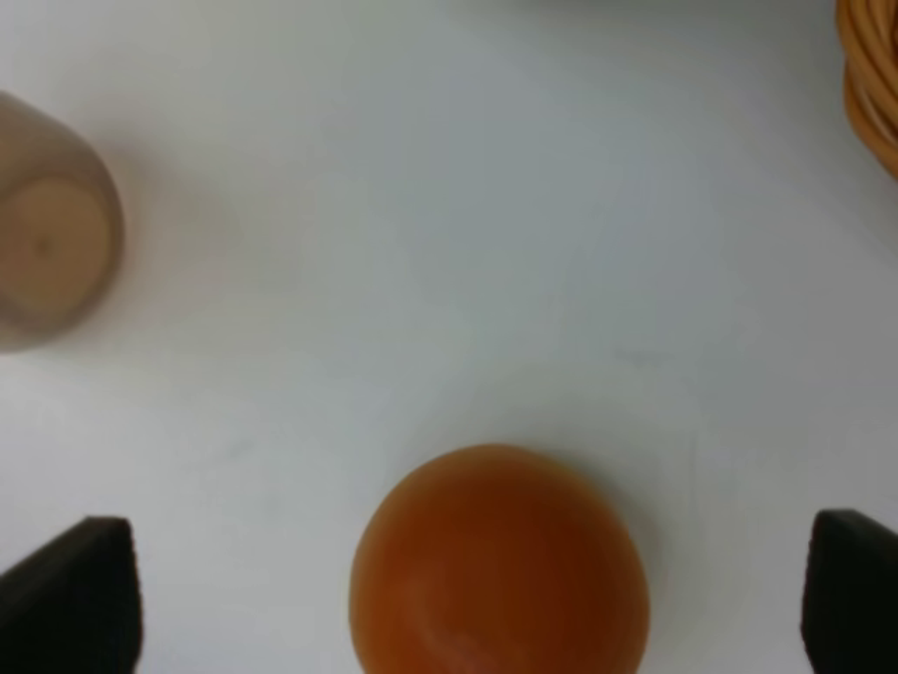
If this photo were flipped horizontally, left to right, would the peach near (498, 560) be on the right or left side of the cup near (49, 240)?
left
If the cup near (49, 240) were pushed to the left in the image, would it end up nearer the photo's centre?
no
